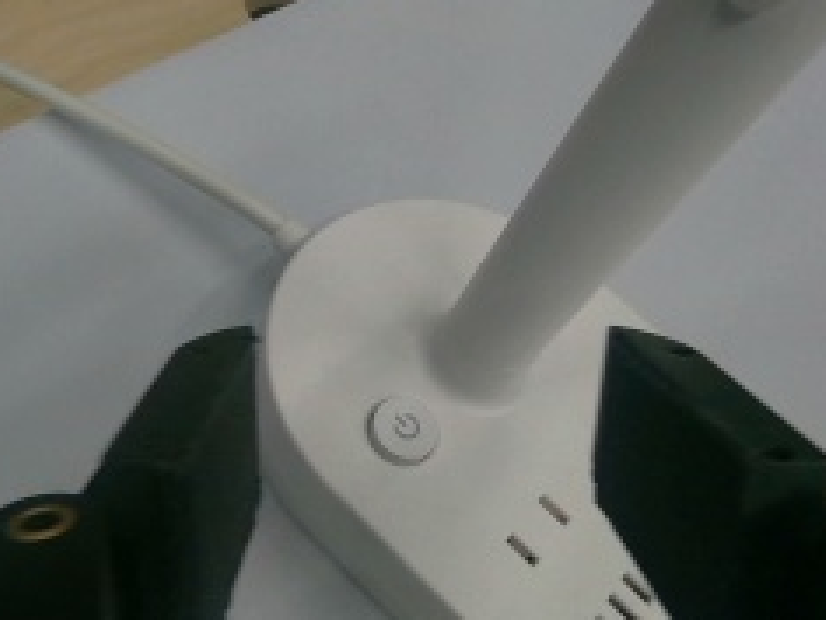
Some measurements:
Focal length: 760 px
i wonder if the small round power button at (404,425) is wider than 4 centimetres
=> no
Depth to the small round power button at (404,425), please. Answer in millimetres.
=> 168
